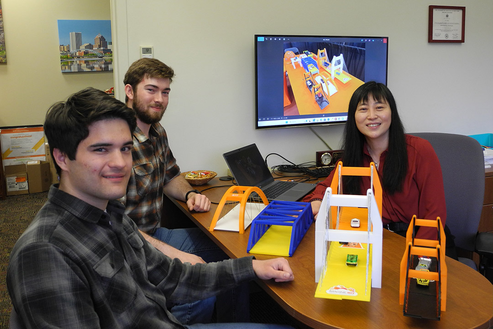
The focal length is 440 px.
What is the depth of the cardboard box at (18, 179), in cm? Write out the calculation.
Edges: (15, 164), (18, 194)
Real span ≈ 33.9 cm
Span in pixels = √((18 - 15)² + (194 - 164)²) = 30 px
Depth = focal length · real span / span in pixels = 440 · 33.9 / 30 = 497.2 cm
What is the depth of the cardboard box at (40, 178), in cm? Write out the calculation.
Edges: (38, 160), (38, 193)
Real span ≈ 36.9 cm
Span in pixels = 193 - 160 = 33 px
Depth = focal length · real span / span in pixels = 440 · 36.9 / 33 = 492.0 cm
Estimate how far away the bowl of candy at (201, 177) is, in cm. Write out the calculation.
Edges: (181, 174), (217, 174)
Real span ≈ 20.2 cm
Span in pixels = 217 - 181 = 36 px
Depth = focal length · real span / span in pixels = 440 · 20.2 / 36 = 246.9 cm
